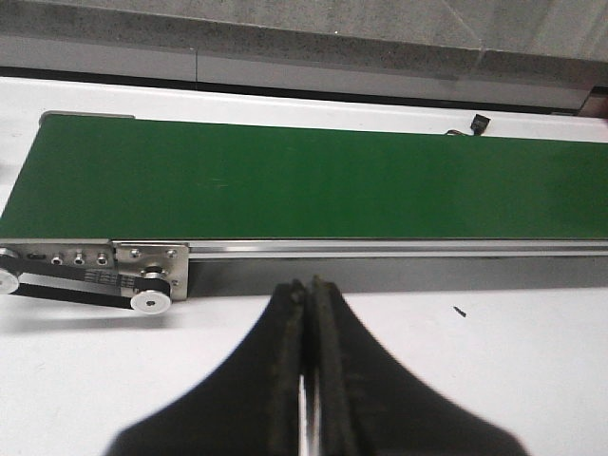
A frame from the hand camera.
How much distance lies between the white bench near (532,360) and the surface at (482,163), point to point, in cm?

18.8 cm.

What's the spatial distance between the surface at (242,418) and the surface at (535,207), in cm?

43.3 cm.

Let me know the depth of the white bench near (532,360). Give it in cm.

39.5 cm.

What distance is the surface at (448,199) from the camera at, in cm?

42.0 cm.

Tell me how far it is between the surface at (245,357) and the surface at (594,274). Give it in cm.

51.1 cm.

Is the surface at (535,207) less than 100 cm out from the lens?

Yes.

